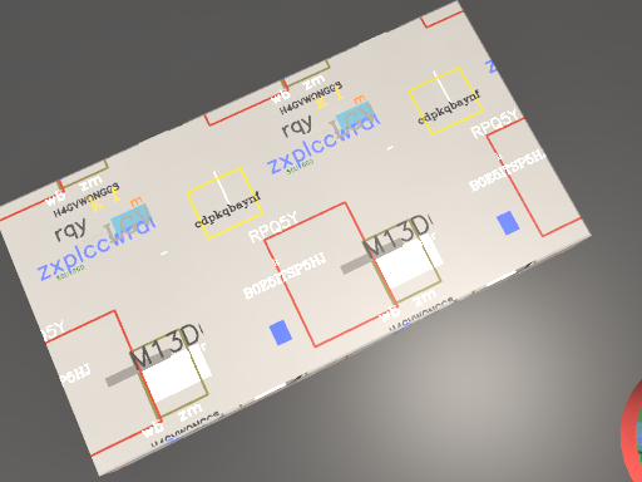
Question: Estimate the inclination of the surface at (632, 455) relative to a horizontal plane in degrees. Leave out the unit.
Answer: 90

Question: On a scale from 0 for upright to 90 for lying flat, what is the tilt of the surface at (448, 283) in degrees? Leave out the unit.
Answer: 90

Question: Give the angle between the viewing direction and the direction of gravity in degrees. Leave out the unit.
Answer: 12

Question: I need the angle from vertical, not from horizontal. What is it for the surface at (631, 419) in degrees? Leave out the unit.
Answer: 0

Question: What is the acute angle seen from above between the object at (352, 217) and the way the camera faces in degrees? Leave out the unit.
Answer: 66

